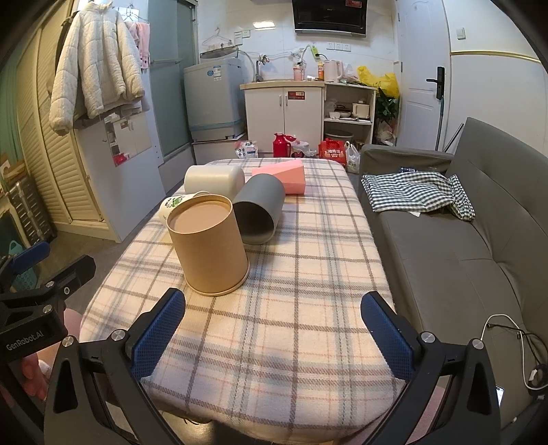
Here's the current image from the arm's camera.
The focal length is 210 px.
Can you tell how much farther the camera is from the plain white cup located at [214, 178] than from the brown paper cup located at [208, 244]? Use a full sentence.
Measured from the camera, the plain white cup located at [214, 178] sits behind the brown paper cup located at [208, 244] by 0.16 m.

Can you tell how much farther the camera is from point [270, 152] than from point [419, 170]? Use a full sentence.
Measured from the camera, point [270, 152] sits behind point [419, 170] by 1.06 m.

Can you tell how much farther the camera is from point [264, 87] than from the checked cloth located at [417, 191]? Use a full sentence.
Measured from the camera, point [264, 87] sits behind the checked cloth located at [417, 191] by 0.84 m.

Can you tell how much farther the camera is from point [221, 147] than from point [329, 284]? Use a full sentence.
Measured from the camera, point [221, 147] sits behind point [329, 284] by 1.66 m.

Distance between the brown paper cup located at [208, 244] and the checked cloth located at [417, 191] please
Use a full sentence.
The actual distance between the brown paper cup located at [208, 244] and the checked cloth located at [417, 191] is close to 0.88 m.

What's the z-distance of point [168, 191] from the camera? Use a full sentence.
Seen from the camera, point [168, 191] lies at a depth of 1.65 m.

